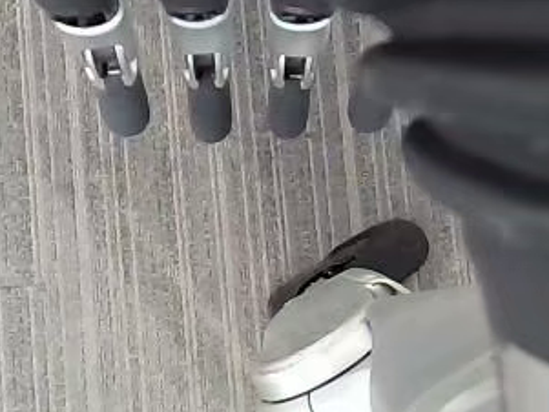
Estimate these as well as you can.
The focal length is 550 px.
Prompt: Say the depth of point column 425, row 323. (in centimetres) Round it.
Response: roughly 27 centimetres

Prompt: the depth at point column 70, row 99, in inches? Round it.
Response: roughly 23 inches

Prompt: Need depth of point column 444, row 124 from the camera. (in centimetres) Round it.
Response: roughly 7 centimetres

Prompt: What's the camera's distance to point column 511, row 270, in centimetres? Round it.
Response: roughly 10 centimetres

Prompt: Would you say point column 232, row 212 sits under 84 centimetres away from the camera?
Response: yes

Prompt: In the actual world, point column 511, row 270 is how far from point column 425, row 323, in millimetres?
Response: roughly 184 millimetres

